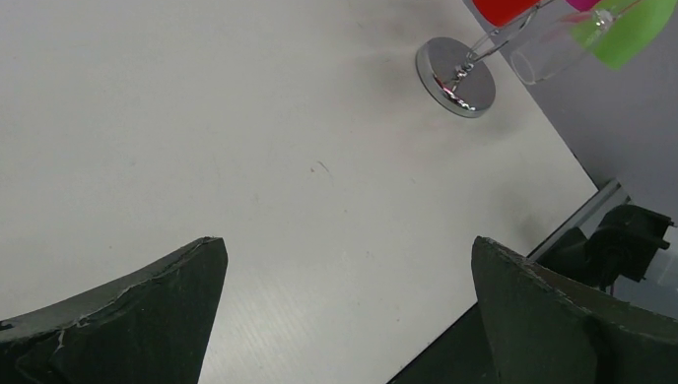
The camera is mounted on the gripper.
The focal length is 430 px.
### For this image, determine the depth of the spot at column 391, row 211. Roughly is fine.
Looking through the camera, the spot at column 391, row 211 is about 21 in away.

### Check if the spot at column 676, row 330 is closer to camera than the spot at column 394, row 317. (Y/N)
Y

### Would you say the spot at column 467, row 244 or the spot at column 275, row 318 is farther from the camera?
Looking at the spot at column 467, row 244 and the spot at column 275, row 318, the one further back is the spot at column 467, row 244.

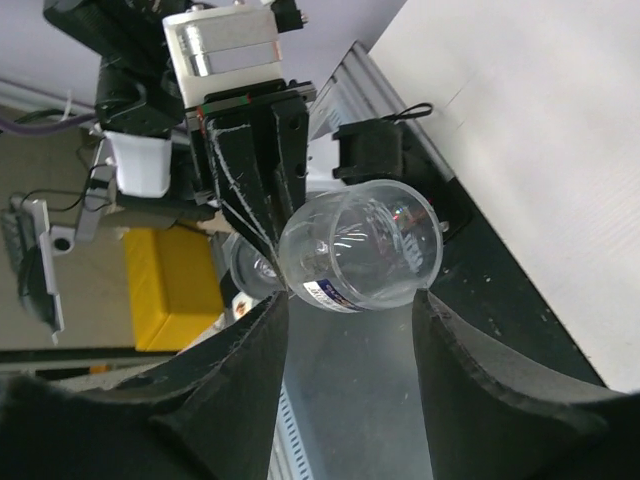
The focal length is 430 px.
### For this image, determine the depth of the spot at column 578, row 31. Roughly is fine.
Looking through the camera, the spot at column 578, row 31 is about 18 in away.

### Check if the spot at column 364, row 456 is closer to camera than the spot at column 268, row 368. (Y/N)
N

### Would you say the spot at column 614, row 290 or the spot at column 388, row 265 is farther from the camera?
Looking at the spot at column 614, row 290 and the spot at column 388, row 265, the one further back is the spot at column 614, row 290.

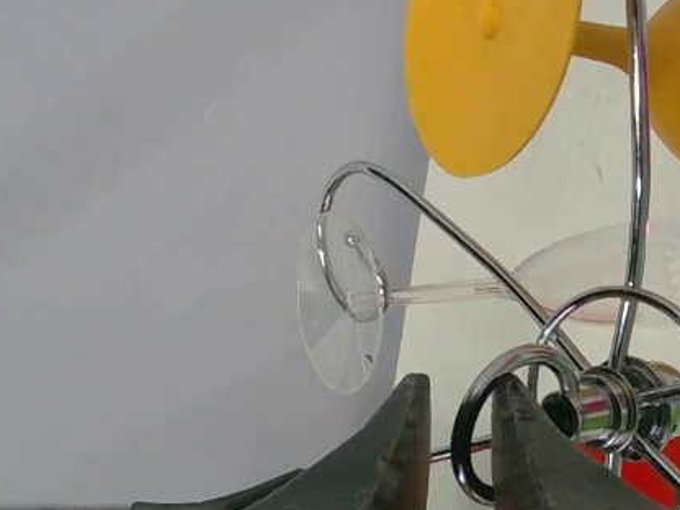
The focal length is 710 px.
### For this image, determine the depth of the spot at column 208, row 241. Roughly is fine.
Looking through the camera, the spot at column 208, row 241 is about 30 in away.

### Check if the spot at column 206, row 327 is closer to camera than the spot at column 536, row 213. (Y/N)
N

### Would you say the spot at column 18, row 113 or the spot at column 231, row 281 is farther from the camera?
Looking at the spot at column 18, row 113 and the spot at column 231, row 281, the one further back is the spot at column 231, row 281.

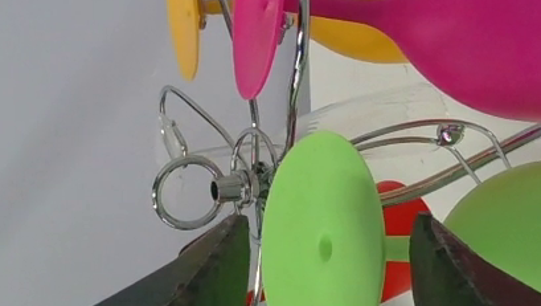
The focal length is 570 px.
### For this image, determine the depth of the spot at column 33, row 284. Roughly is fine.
Looking through the camera, the spot at column 33, row 284 is about 33 in away.

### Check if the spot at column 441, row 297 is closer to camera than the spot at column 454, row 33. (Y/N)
Y

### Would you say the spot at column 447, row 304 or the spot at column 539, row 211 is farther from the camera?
Looking at the spot at column 447, row 304 and the spot at column 539, row 211, the one further back is the spot at column 539, row 211.

